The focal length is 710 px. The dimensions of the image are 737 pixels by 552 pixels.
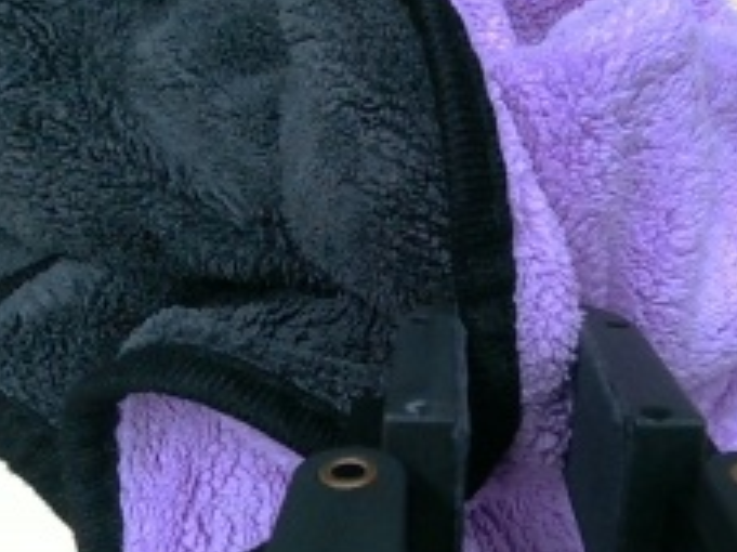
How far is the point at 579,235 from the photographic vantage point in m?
0.09

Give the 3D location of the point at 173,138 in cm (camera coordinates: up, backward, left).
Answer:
(2.3, -12.3, 3.2)

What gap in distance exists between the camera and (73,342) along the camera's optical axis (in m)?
0.12

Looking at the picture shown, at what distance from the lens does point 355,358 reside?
95mm

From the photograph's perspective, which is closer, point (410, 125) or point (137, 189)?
point (410, 125)

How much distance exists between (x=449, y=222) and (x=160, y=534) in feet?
0.19

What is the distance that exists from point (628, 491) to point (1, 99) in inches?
4.31

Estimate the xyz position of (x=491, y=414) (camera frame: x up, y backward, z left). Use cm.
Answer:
(-1.7, -8.7, -1.6)

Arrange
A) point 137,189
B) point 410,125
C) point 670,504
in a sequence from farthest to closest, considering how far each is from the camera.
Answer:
point 137,189 > point 410,125 > point 670,504

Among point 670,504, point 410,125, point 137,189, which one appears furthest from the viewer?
point 137,189

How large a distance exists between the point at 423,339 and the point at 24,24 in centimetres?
8.9

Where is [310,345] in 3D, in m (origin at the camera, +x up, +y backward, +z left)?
(-0.010, -0.096, 0.008)

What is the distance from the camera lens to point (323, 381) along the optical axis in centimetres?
9.2

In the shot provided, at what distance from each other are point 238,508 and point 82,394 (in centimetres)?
2.7

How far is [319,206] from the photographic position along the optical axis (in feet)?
0.31

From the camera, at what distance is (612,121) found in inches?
3.61

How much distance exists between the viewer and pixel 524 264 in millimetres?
87

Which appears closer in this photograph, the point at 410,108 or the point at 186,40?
the point at 410,108

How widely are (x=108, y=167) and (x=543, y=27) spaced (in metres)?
0.08

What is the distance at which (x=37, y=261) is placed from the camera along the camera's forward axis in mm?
141

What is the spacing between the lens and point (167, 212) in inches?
4.61

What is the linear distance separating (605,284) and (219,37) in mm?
81

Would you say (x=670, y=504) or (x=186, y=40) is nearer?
(x=670, y=504)
